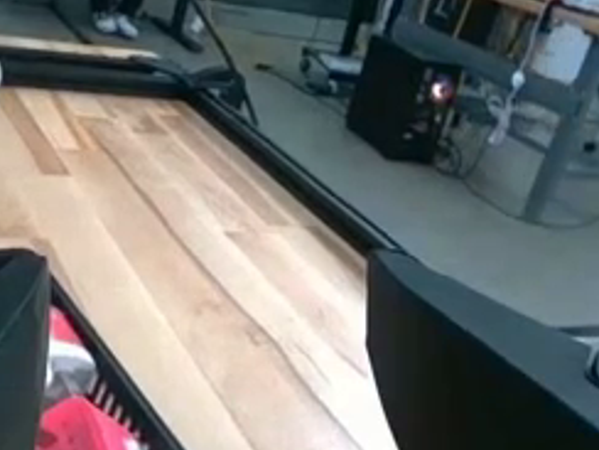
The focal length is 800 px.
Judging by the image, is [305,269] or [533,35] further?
[533,35]

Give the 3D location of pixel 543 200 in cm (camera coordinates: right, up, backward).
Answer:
(90.2, 10.1, -324.5)

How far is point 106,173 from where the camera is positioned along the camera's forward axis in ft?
1.98

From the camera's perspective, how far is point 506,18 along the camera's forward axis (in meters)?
3.52

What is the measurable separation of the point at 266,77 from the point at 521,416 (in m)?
4.15

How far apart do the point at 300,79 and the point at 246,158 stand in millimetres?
3597

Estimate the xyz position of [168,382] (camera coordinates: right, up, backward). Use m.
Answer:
(-0.066, -0.077, -0.396)

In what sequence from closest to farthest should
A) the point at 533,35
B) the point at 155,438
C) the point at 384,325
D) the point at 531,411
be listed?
the point at 531,411 → the point at 384,325 → the point at 155,438 → the point at 533,35

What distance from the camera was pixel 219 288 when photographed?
1.626 ft

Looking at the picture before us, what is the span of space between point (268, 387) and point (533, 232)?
2.85 m

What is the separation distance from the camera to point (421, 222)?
2.92 metres

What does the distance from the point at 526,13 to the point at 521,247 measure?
1.02m

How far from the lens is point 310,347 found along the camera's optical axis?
46.5 cm

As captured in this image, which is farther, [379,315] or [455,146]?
[455,146]

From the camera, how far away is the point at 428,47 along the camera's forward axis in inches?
138.04

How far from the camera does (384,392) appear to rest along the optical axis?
4.09 inches

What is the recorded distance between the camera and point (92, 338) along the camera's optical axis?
0.32 metres

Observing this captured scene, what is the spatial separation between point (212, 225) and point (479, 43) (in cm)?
322.6

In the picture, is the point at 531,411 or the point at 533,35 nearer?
the point at 531,411

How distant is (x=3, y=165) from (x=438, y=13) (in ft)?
10.83

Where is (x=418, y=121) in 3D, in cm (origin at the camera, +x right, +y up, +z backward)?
(47.7, 43.5, -345.0)

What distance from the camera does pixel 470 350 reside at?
8.2 cm

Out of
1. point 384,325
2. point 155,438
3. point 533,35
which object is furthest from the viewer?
point 533,35
